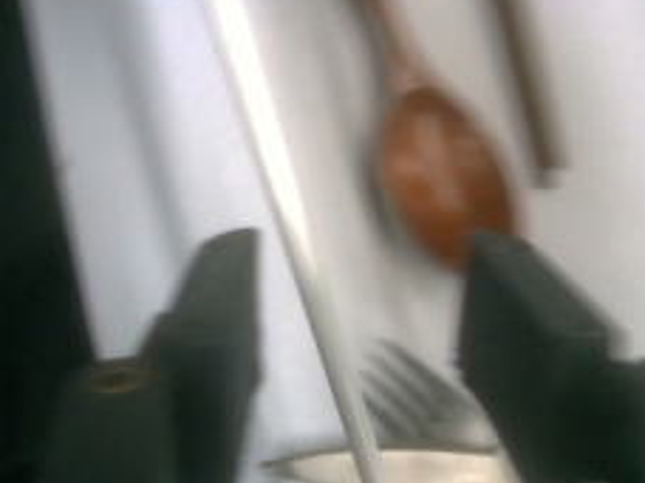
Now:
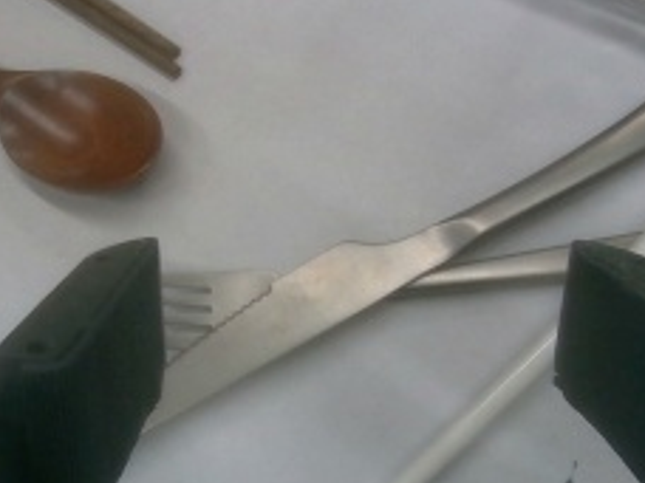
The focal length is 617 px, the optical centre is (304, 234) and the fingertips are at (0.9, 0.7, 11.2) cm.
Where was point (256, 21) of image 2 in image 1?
[639, 193]
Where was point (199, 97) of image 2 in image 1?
[551, 223]
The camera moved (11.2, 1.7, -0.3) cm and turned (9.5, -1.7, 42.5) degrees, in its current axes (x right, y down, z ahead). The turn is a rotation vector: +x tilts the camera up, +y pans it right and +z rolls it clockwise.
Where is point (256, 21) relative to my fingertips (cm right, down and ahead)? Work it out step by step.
Same point in image 1: (639, 193)
Lens distortion: small
Without the rotation = (639, 193) rotated by (-9.5, 1.7, -42.5) degrees = (572, 67)
Parallax in x = 572 - 256 = 316 px
Pixels from centre = 572 - 304 = 268 px
Depth = (focal length * move right - pixels from centre * move ahead) / parallax = (617 * 11.2 - 268 * (-0.3)) / 316 = (6910.4 - (-80.4)) / 316 = 6990.8 / 316 = 22.1 cm
Right of the camera = (x - centre x) * depth / focal length = (256 - 304) * 22.1 / 617 = -1.7 cm
Down from the camera = (y - centre y) * depth / focal length = (21 - 234) * 22.1 / 617 = -7.6 cm
Offset = (right, down, depth) - fingertips = (-1.7, -7.6, 22.1) - (0.9, 0.7, 11.2) = (-2.6, -8.3, 10.9) cm
Between the fingers? no
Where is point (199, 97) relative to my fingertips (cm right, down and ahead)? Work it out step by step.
Same point in image 1: (551, 223)
Lens distortion: small
Without the rotation = (551, 223) rotated by (-9.5, 1.7, -42.5) degrees = (531, 146)
Parallax in x = 531 - 199 = 332 px
Pixels from centre = 531 - 304 = 227 px
Depth = (focal length * move right - pixels from centre * move ahead) / parallax = (617 * 11.2 - 227 * (-0.3)) / 332 = (6910.4 - (-68.1)) / 332 = 6978.5 / 332 = 21.0 cm
Right of the camera = (x - centre x) * depth / focal length = (199 - 304) * 21.0 / 617 = -3.6 cm
Down from the camera = (y - centre y) * depth / focal length = (97 - 234) * 21.0 / 617 = -4.7 cm
Offset = (right, down, depth) - fingertips = (-3.6, -4.7, 21.0) - (0.9, 0.7, 11.2) = (-4.5, -5.4, 9.8) cm
Between the fingers? no
